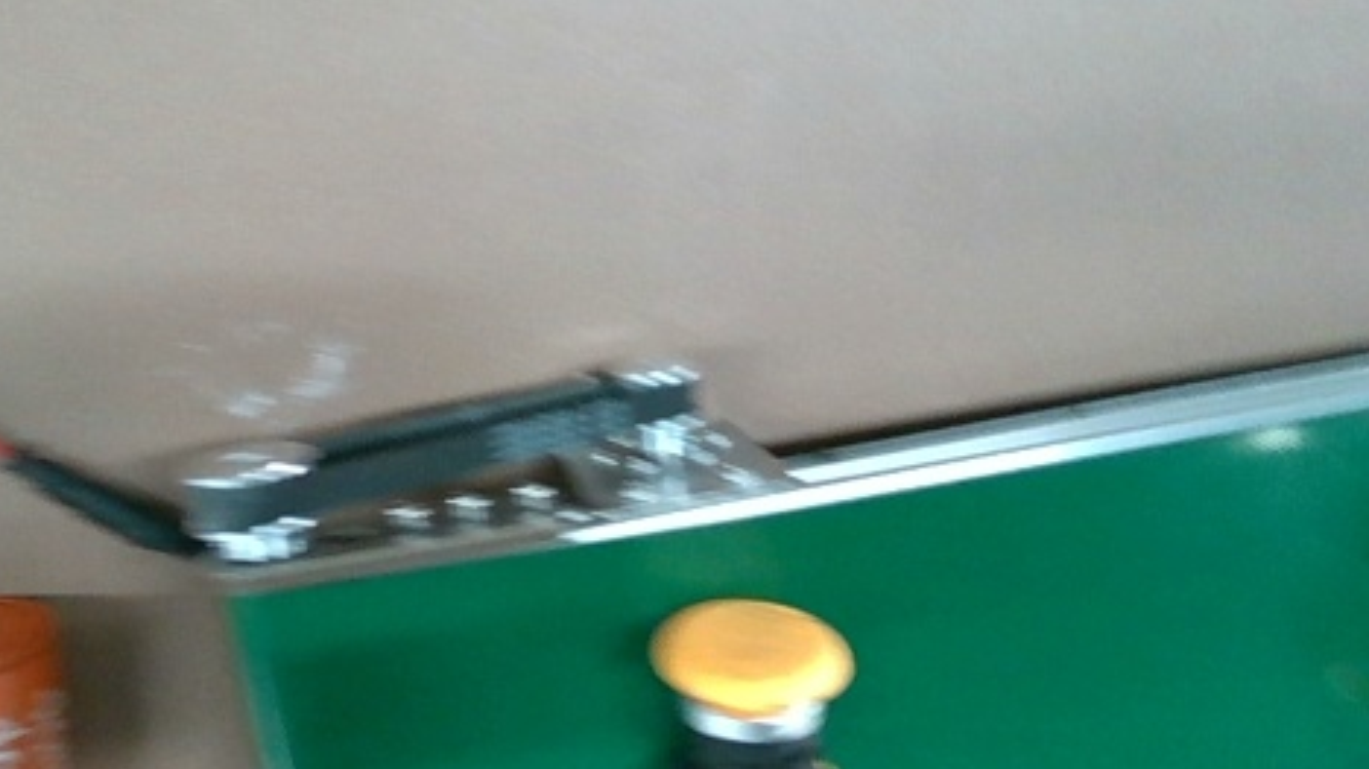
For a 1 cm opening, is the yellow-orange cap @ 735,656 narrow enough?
nope
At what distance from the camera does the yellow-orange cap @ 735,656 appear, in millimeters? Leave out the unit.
257
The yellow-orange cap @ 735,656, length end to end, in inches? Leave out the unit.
1.9
